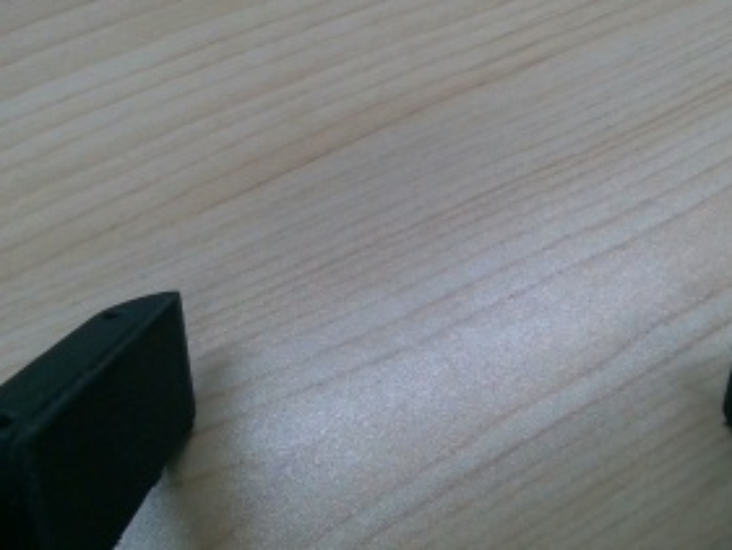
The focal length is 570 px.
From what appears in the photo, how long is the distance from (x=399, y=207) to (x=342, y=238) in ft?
0.052

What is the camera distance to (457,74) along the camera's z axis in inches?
6.05

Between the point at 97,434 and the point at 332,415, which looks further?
the point at 332,415

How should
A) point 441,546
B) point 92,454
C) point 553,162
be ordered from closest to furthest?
point 92,454 → point 441,546 → point 553,162

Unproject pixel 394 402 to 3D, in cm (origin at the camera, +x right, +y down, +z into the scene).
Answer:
(0.6, 2.6, 11.7)

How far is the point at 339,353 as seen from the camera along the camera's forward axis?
122mm

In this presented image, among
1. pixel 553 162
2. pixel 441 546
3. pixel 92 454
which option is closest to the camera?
pixel 92 454

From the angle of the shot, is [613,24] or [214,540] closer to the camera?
[214,540]

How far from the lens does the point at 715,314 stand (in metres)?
0.119

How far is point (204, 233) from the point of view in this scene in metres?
0.137

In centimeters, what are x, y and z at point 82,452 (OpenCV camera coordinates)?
(-3.2, 2.0, 6.6)

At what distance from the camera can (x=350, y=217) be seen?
0.136 metres

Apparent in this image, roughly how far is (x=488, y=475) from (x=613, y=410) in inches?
1.16

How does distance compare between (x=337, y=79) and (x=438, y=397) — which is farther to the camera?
(x=337, y=79)

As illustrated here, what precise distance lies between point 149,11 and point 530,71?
0.371ft

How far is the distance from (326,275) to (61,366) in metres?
0.068

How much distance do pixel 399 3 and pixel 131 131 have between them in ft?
0.278

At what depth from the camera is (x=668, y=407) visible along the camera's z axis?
113 mm

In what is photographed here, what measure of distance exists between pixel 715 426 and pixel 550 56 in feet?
0.342

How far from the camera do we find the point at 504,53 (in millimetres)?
157

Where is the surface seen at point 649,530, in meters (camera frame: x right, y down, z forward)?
(0.054, 0.048, 0.104)

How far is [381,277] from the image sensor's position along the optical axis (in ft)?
0.422

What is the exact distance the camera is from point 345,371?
121 millimetres
